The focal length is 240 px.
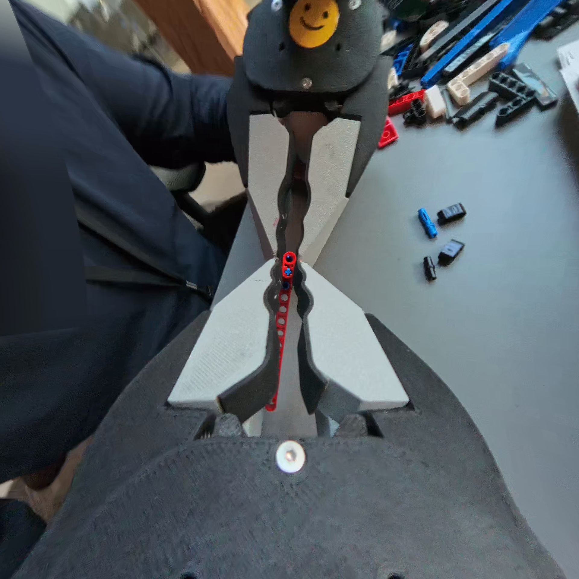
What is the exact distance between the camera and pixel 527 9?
0.177 m

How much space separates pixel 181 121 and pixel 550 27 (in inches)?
15.07

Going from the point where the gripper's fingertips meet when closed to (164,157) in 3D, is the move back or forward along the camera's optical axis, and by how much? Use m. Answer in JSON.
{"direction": "forward", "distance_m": 0.218}

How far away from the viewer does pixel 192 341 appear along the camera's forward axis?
8.2 centimetres

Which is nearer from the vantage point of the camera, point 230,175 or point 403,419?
point 403,419

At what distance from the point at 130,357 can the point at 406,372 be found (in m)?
0.301

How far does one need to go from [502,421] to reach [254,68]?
23.0cm

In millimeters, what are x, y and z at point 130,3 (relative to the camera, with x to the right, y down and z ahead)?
(-1886, -3397, 2885)

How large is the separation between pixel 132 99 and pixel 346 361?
40.5 centimetres

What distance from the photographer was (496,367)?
0.132 metres

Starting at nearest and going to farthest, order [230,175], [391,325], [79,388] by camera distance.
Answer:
[391,325], [79,388], [230,175]

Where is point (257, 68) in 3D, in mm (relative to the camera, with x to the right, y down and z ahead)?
(-18, -123, 135)

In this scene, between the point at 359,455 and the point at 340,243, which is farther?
the point at 340,243

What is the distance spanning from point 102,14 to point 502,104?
4.786 m

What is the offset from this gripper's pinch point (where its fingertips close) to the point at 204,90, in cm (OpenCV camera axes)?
(-11.4, -25.4, 17.5)

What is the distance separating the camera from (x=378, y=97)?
0.431 ft

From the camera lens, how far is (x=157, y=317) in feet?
0.984

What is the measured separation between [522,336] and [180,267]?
0.346 m

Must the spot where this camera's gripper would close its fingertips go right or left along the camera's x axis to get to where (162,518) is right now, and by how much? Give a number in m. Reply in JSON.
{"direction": "left", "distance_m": 0.021}

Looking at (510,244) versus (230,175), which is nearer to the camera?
(510,244)

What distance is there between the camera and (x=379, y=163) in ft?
0.705

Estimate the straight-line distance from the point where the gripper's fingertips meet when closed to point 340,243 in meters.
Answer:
0.076

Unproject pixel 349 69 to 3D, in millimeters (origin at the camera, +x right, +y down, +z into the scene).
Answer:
(31, -116, 128)

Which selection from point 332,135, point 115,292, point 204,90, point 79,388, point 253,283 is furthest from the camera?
point 204,90

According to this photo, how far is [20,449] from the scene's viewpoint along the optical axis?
8.03 inches

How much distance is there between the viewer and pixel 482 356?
13.7 cm

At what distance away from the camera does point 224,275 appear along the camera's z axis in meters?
0.272
